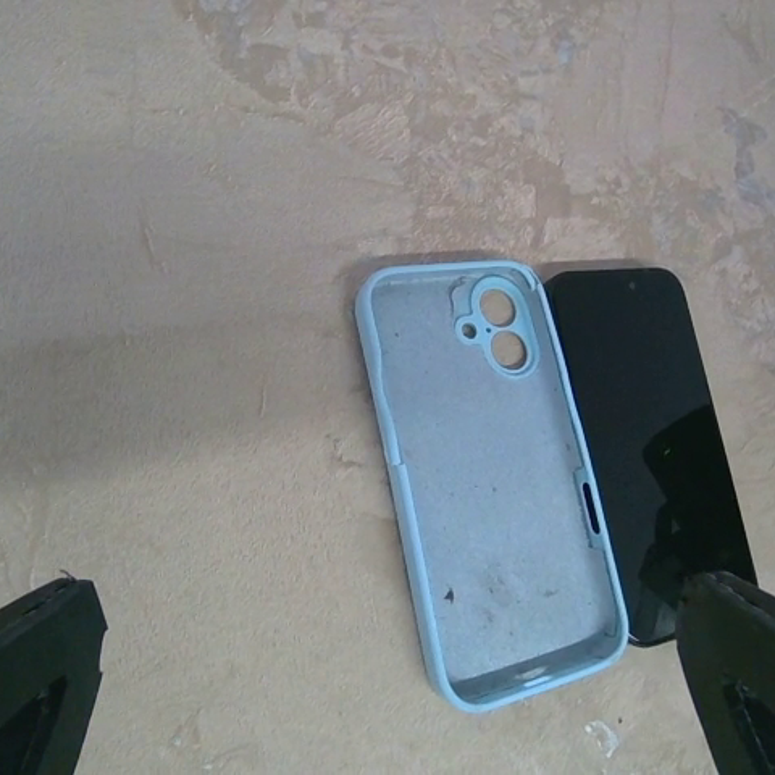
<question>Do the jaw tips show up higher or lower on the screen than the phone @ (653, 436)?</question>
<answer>Lower</answer>
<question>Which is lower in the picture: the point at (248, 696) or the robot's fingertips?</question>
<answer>The point at (248, 696)</answer>
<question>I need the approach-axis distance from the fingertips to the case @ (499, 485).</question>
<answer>119 mm</answer>
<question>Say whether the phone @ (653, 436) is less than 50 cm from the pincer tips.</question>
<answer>Yes</answer>
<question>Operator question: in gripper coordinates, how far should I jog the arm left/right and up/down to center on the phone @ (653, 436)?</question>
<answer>107 mm right and 54 mm down</answer>
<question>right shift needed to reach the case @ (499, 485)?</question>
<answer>Yes</answer>
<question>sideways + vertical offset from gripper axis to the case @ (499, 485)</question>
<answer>41 mm right and 58 mm down</answer>
